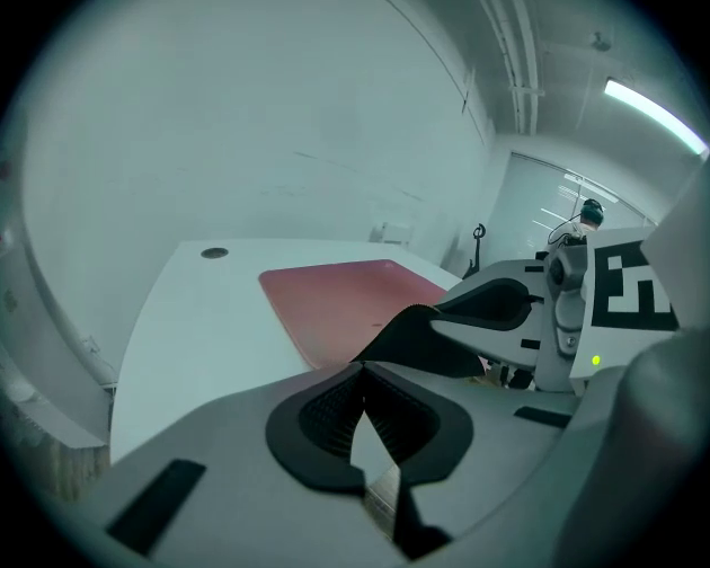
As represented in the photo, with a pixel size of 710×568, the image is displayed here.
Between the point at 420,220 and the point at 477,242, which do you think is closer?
the point at 420,220

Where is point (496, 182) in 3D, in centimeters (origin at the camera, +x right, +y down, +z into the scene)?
(192.5, -138.9, 169.7)

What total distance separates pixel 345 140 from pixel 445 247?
5.838 feet

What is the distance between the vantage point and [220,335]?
6.76 inches

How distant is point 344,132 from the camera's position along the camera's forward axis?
568mm

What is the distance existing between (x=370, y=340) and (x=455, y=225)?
7.010ft

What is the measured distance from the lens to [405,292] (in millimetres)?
392

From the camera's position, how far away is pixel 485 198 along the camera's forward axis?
6.126 ft

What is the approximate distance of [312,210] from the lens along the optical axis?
678 millimetres

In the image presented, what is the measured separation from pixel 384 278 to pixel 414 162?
0.930 metres

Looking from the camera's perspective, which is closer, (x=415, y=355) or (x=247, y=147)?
(x=415, y=355)

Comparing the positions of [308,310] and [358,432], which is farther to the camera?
[308,310]

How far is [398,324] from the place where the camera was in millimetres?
155

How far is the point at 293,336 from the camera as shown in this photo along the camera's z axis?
0.206 meters

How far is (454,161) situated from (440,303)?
1.687m

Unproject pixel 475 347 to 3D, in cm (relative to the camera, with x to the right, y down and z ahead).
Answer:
(9.2, 4.9, 11.1)

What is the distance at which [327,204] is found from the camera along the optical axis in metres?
0.709

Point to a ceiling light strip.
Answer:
(655, 111)
